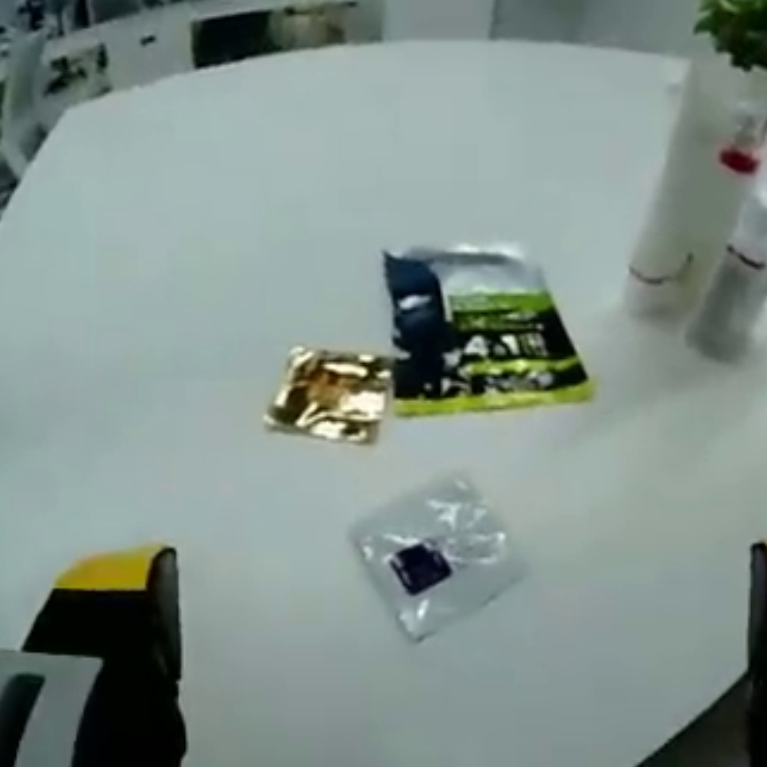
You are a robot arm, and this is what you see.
Operator: Judging by the image, how wide do you think the gold foil packet is? I need it in centimeters. Digits only.
Robot: 6.3
